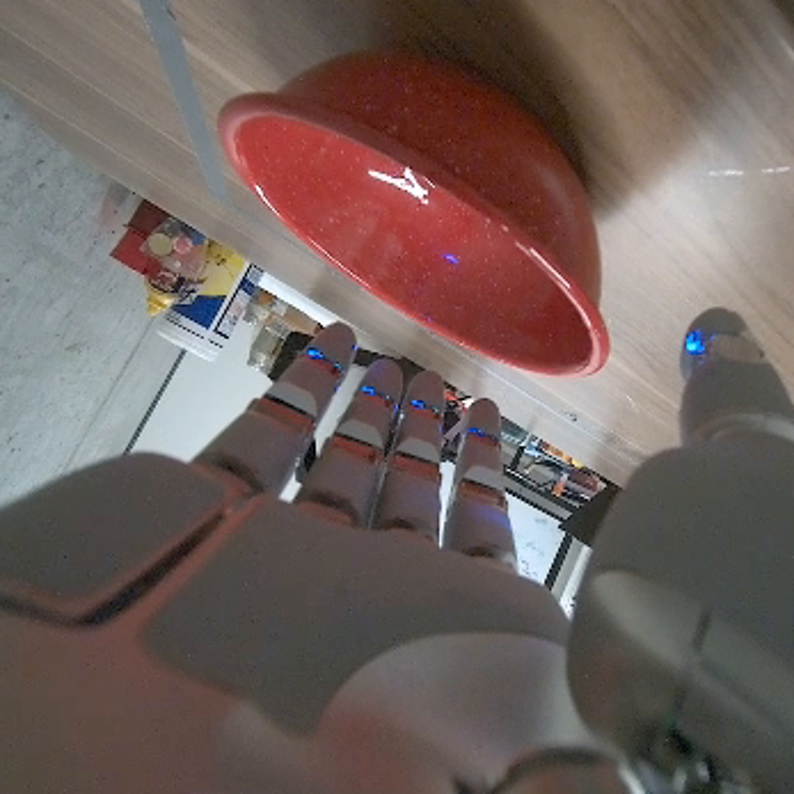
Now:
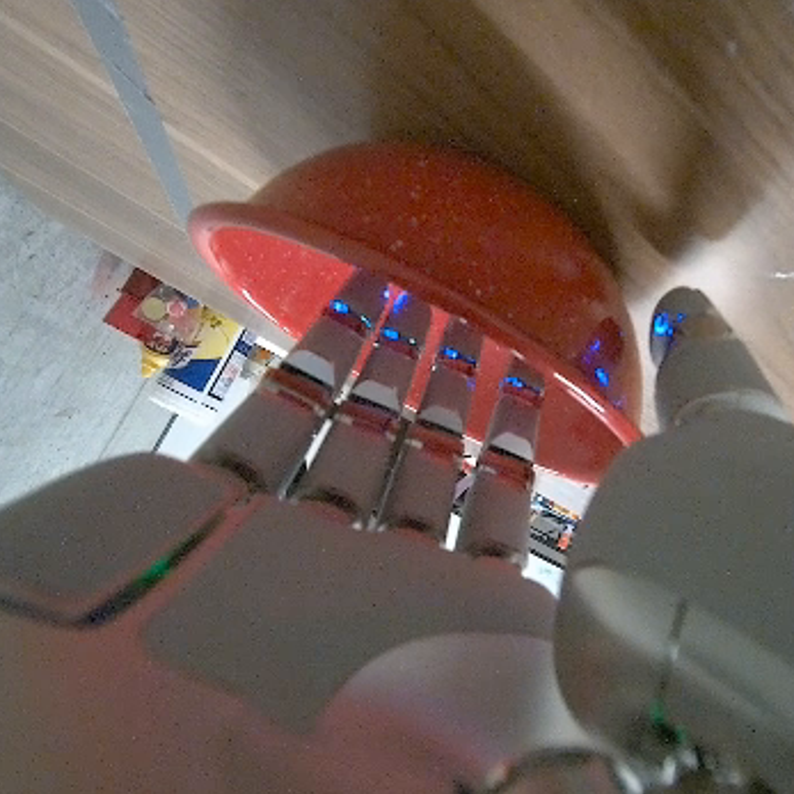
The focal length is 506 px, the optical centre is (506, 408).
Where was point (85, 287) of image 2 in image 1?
[93, 220]
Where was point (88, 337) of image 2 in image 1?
[96, 272]
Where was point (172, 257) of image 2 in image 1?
[181, 185]
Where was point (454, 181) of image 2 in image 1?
[440, 80]
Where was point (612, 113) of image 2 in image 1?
[570, 24]
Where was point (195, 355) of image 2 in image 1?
[202, 292]
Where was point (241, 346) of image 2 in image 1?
[245, 285]
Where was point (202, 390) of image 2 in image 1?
[208, 326]
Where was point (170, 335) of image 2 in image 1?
[175, 272]
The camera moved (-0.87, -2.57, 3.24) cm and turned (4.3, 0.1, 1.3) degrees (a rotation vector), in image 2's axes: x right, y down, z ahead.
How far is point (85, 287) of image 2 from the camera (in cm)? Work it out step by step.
Match in image 1: (93, 220)
Lens distortion: small, but non-square pixels can throw off triangulation
Estimated depth ≈ 82.4 cm
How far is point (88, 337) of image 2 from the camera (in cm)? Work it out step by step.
Match in image 1: (96, 272)
Lens distortion: small, but non-square pixels can throw off triangulation
Estimated depth ≈ 92.9 cm
